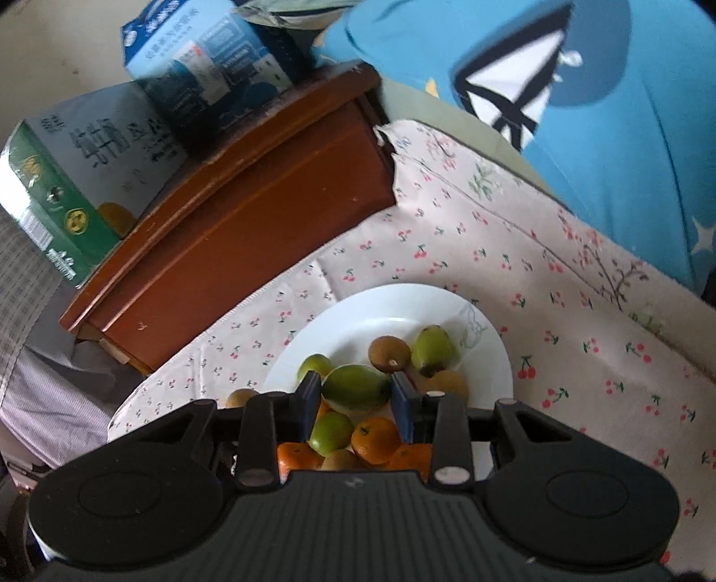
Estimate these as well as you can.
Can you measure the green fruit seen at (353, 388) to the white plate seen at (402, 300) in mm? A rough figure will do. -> About 145 mm, straight-line.
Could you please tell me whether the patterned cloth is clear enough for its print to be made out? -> Yes, the small red and green print on the cloth can be made out.
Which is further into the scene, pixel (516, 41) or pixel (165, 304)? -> Pixel (165, 304), I'd say.
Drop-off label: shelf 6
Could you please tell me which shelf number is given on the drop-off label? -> The drop-off label gives shelf 6.
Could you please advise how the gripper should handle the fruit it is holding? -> Please hold it with a gentle, steady grip so that it isn't bruised or dropped.
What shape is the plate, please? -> Round
